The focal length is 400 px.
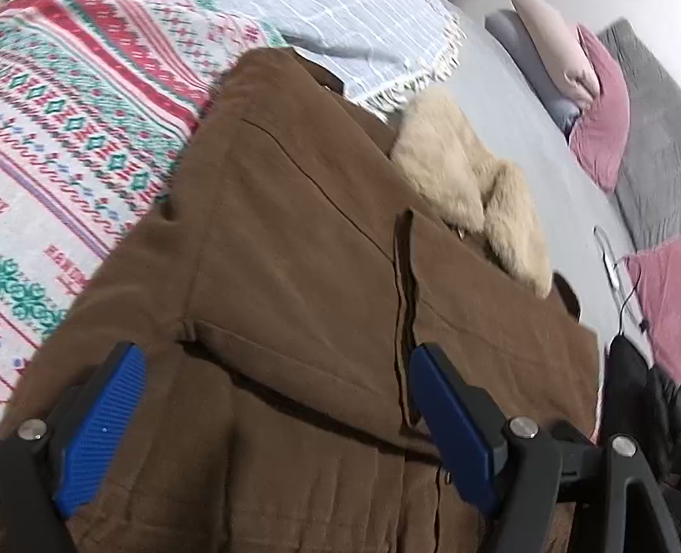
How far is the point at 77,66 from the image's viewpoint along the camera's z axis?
0.174 meters

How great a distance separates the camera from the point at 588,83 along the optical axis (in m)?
1.121

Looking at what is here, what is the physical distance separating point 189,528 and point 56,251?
12.6 cm

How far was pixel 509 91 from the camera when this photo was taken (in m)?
0.935

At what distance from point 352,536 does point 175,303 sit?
0.145 metres

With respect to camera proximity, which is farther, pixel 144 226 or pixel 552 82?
pixel 552 82

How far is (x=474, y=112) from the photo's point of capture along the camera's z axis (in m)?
0.631

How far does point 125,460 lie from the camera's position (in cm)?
11.7

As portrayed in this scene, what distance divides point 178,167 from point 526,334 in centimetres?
33.8

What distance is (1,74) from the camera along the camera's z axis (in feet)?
0.470

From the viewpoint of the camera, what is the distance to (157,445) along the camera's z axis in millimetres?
128

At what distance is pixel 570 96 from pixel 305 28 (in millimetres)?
1304

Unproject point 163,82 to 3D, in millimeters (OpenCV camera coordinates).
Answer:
(-117, -132, 227)

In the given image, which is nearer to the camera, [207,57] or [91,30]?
[91,30]

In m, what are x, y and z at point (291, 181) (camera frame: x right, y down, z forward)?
(-0.027, -0.052, 0.213)

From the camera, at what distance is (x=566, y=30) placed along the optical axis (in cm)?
114.9

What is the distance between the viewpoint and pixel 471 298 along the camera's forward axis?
308 mm

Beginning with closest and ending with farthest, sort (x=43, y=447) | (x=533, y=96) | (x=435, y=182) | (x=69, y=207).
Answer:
(x=43, y=447) < (x=69, y=207) < (x=435, y=182) < (x=533, y=96)

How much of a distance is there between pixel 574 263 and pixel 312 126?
659mm

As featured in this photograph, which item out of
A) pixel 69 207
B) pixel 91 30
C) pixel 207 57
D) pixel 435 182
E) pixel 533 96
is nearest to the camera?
pixel 69 207

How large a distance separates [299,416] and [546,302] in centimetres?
35.2

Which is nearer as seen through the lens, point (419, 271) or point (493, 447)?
point (493, 447)

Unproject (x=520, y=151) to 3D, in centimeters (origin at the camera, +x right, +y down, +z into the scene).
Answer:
(37.4, -24.1, 72.1)
